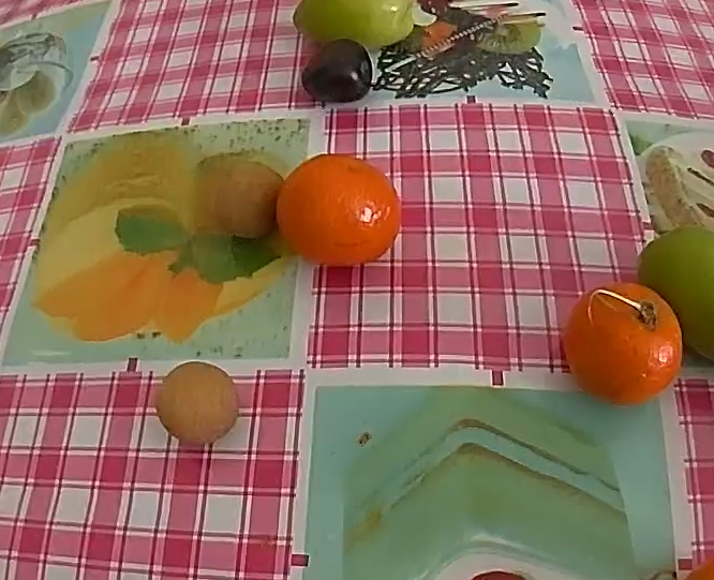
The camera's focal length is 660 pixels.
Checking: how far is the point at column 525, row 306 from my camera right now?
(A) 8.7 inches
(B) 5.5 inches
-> A
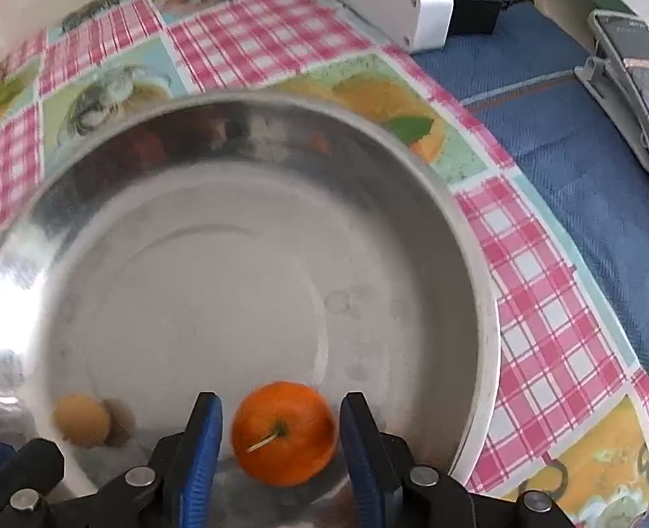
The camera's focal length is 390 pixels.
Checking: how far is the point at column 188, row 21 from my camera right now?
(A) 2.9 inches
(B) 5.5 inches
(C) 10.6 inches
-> C
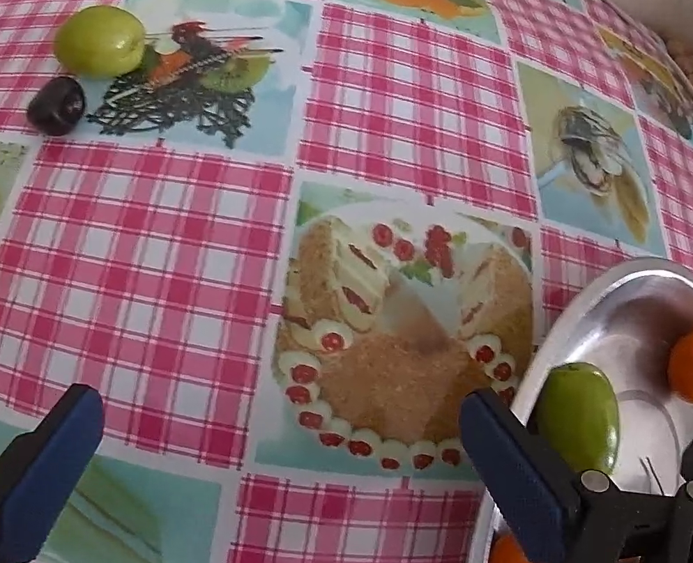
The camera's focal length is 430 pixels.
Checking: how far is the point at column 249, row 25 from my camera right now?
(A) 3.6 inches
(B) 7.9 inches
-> B
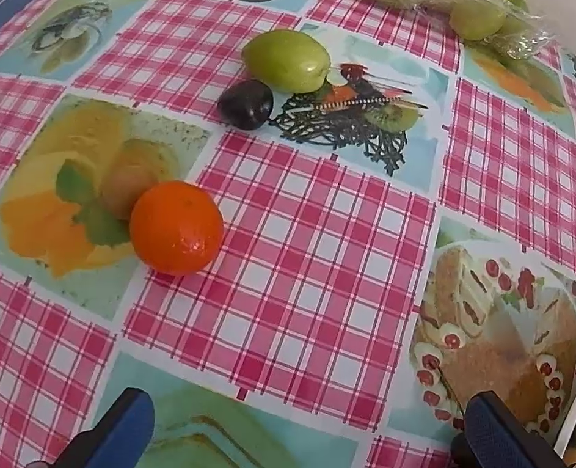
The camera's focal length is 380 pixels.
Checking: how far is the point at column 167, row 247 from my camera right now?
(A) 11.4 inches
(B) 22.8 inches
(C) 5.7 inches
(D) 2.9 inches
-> C
